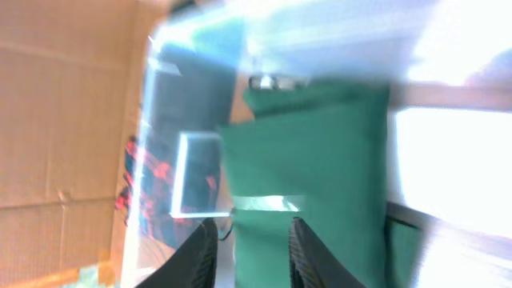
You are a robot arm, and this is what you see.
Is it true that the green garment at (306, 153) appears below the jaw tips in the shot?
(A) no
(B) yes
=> A
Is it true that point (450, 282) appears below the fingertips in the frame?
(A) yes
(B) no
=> A
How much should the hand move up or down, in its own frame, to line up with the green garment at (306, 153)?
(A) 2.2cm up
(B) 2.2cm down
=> B
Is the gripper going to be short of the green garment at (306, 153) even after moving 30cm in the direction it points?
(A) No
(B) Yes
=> A
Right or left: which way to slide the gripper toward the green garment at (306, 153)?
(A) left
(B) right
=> B
